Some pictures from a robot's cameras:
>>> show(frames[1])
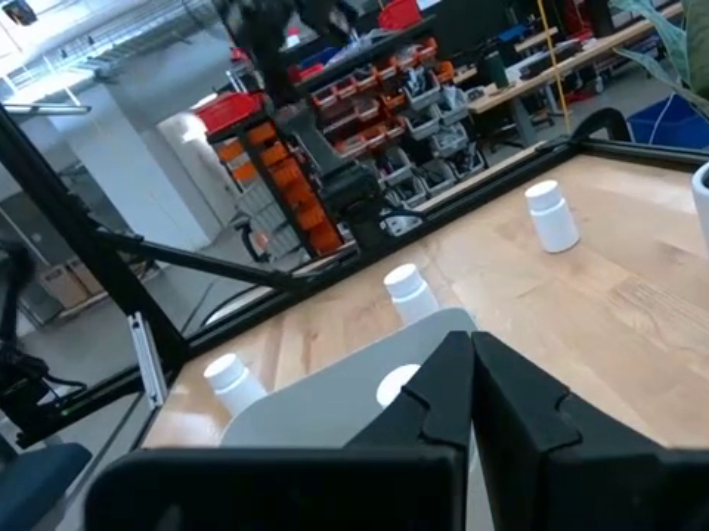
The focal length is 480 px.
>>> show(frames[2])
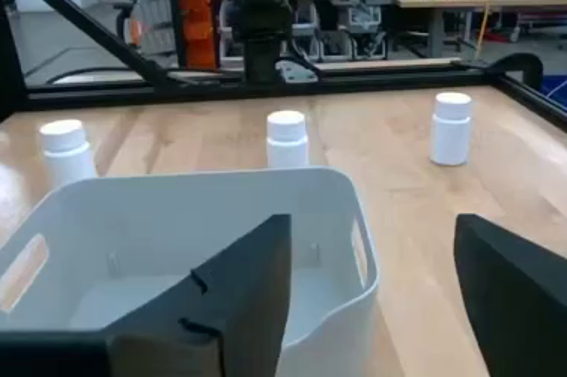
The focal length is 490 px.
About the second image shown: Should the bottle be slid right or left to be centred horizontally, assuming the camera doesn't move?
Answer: Left
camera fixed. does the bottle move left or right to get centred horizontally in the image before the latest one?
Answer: Left
